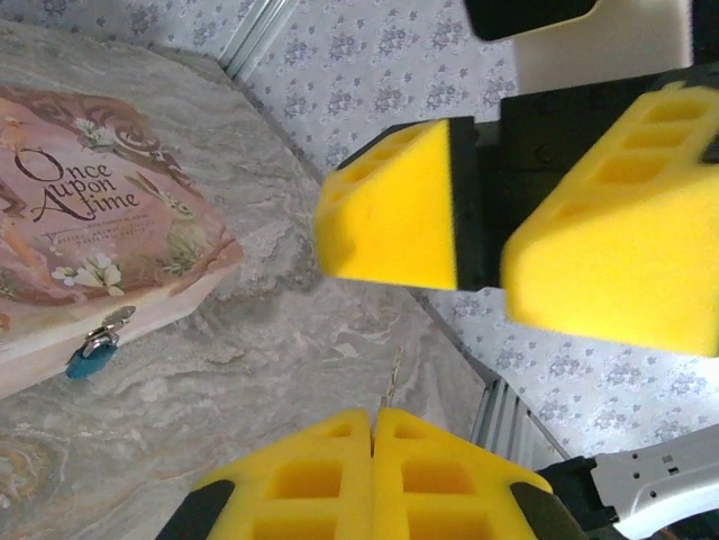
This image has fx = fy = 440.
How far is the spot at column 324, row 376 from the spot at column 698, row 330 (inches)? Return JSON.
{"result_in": 16.6}
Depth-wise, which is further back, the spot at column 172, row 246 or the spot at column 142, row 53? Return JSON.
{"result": "spot at column 142, row 53"}
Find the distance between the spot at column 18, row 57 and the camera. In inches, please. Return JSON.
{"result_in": 17.3}
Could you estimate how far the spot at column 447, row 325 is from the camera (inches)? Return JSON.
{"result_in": 30.8}
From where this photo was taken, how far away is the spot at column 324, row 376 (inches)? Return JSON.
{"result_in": 18.5}
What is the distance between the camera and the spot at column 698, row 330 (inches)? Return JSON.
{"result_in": 2.8}
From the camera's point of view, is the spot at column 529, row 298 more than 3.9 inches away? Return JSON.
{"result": false}
